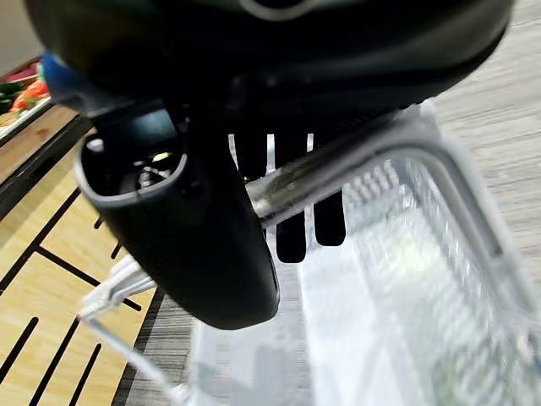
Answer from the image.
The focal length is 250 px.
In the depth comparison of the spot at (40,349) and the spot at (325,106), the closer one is the spot at (325,106).
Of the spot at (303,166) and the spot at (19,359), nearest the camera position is the spot at (303,166).
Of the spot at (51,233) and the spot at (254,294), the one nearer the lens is the spot at (254,294).
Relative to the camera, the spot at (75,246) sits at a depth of 64.7 centimeters.
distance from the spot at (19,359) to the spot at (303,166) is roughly 72.0 centimeters
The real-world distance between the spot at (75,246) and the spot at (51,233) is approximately 6.6 centimeters.
